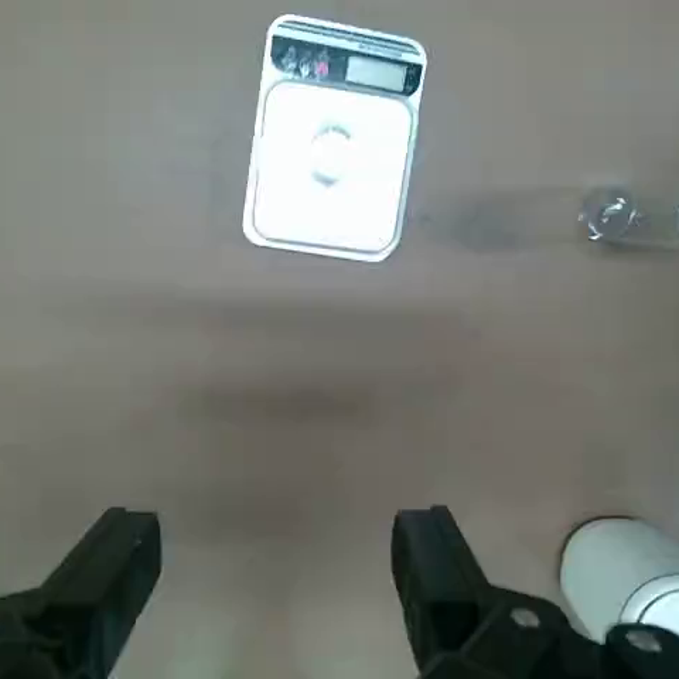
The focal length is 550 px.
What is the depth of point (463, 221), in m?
0.560
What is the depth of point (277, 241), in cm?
52.1
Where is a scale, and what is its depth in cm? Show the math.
Position in the image: (341, 85)
Edge pixels: (317, 254), (349, 27)
Size in the image = √((349 − 317)² + (254 − 27)²) = 229 px
Actual size ≈ 20.5 cm
Distance = focal length × actual size ÷ size in the image = 550 × 20.5 ÷ 229 = 49.2 cm
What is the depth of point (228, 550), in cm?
62.1
